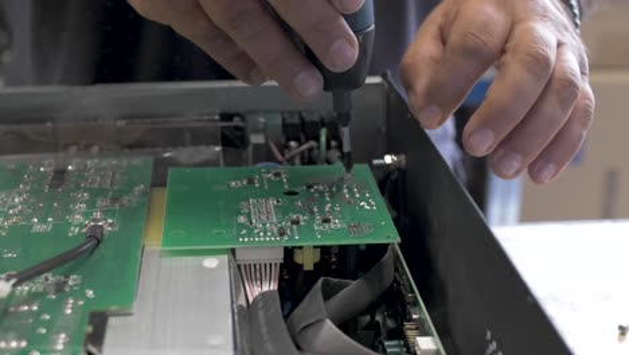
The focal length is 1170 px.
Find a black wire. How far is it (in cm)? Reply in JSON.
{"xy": [62, 257], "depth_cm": 60.2}
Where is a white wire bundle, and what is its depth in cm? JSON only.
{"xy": [260, 277], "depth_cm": 62.8}
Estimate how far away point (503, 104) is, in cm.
62.8
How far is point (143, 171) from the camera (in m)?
0.71
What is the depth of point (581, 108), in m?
0.66
